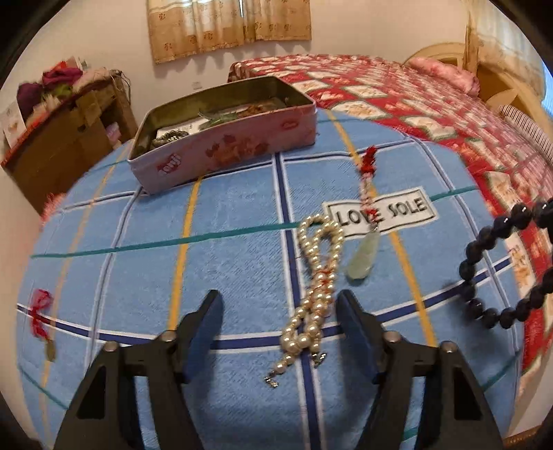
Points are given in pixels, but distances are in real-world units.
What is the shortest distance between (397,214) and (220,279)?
0.143m

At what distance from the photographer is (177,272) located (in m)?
0.137

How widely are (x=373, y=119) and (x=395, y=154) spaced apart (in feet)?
0.530

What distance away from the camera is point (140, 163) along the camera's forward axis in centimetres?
16.1

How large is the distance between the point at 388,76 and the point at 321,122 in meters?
0.735

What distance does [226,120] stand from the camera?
0.246 metres

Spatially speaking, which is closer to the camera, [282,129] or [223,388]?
[223,388]

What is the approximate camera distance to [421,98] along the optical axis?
0.404 metres

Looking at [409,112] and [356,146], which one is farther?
[409,112]

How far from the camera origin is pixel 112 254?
0.149 metres

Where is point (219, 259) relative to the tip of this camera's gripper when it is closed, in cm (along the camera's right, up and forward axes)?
(-4.1, 2.1, 1.2)

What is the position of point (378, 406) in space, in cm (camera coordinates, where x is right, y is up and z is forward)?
(2.9, -4.9, 4.2)

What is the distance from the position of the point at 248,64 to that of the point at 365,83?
63.5cm

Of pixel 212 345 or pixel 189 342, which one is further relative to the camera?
pixel 212 345

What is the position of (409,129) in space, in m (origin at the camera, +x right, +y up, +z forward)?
(0.207, 0.172, 0.258)

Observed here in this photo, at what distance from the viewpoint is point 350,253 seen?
13.9cm

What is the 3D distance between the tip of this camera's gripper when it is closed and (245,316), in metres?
0.026

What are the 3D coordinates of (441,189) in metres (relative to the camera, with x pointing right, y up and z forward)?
(0.150, 0.045, 0.150)

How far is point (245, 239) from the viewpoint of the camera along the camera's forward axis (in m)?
0.151

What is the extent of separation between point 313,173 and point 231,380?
17.4 centimetres

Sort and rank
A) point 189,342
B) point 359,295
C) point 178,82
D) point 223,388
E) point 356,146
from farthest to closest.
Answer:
point 178,82 > point 356,146 > point 359,295 > point 223,388 > point 189,342

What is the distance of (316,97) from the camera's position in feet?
1.252

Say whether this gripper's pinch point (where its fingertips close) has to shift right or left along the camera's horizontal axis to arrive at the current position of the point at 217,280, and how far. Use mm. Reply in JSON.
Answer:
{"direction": "left", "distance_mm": 39}

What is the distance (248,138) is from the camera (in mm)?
187

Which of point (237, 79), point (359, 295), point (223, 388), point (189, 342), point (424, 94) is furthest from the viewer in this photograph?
point (237, 79)

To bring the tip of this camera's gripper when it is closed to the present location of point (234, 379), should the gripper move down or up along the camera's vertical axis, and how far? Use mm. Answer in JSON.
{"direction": "down", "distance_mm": 42}

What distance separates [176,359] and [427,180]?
225 mm
